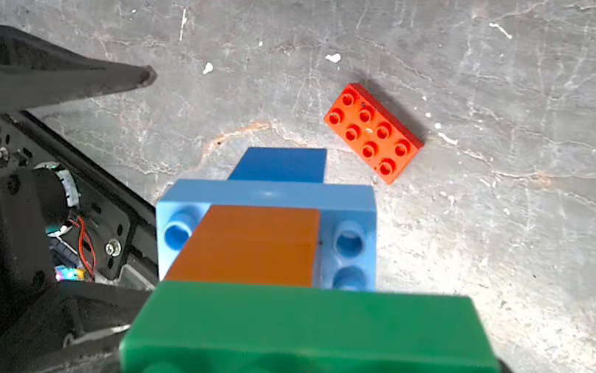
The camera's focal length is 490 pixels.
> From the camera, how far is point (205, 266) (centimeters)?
approximately 11.4 centimeters
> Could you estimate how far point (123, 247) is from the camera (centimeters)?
approximately 48.1 centimeters
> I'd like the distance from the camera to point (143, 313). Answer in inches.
approximately 3.8 inches
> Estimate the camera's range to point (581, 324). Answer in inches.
approximately 12.5 inches
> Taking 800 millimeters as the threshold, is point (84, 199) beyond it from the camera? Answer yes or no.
no
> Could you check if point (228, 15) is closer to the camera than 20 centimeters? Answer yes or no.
no
